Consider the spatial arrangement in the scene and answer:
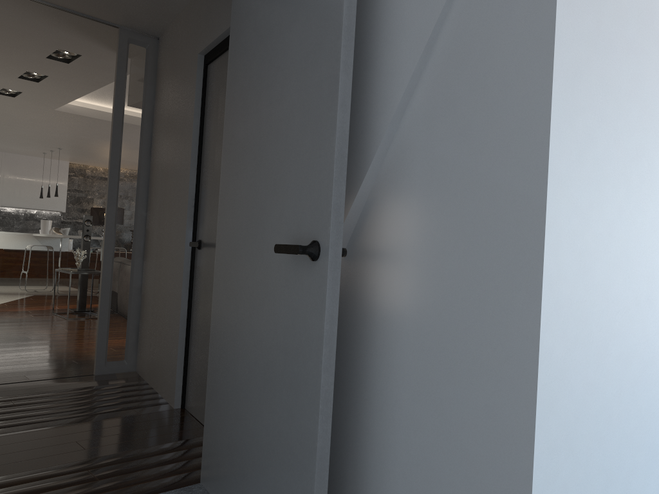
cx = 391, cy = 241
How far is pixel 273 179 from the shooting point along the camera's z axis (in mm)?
1881

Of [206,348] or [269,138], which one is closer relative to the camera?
[269,138]

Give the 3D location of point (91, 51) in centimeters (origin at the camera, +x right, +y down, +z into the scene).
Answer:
(-247, -156, 465)

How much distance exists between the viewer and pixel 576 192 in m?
1.23

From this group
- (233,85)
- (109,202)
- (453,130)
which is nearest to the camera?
(453,130)

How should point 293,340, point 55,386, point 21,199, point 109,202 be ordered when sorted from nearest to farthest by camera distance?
point 293,340, point 55,386, point 109,202, point 21,199

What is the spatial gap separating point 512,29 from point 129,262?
369 centimetres

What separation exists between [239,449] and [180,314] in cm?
154

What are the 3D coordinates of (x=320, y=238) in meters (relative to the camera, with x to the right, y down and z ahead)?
(-0.20, -0.01, 1.59)

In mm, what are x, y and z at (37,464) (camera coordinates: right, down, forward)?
(-1491, 938, 2377)

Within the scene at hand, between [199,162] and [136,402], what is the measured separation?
4.86 ft

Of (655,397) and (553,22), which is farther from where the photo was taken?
(655,397)

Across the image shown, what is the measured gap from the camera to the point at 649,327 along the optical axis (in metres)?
1.42

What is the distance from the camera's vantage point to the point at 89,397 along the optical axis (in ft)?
11.2

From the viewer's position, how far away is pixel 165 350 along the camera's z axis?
11.6 feet

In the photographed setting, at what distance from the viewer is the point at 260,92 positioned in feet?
6.64

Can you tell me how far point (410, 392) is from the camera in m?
1.50

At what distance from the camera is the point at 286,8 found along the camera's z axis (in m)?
1.89

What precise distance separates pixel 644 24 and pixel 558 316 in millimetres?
763

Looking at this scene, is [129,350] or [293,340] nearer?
[293,340]

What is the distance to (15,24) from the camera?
4.15m

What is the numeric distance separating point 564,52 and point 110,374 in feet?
13.0

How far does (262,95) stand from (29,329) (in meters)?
5.22
